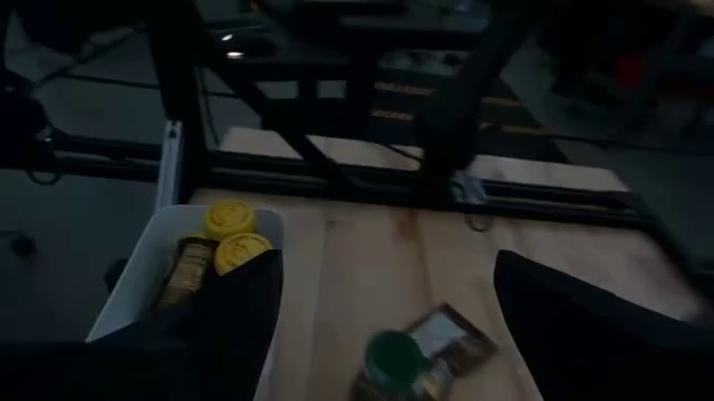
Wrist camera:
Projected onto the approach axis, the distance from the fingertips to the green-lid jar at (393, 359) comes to 4.4 inches.
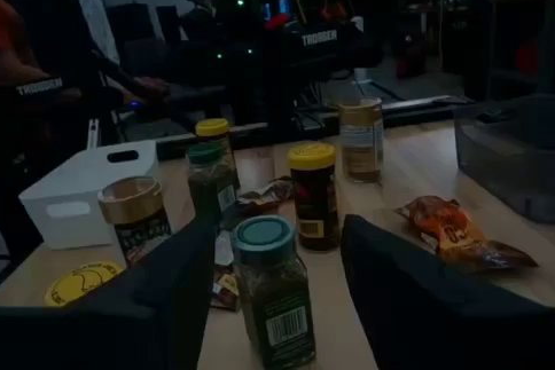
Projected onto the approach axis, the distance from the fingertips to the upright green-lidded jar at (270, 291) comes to 3.8 inches.
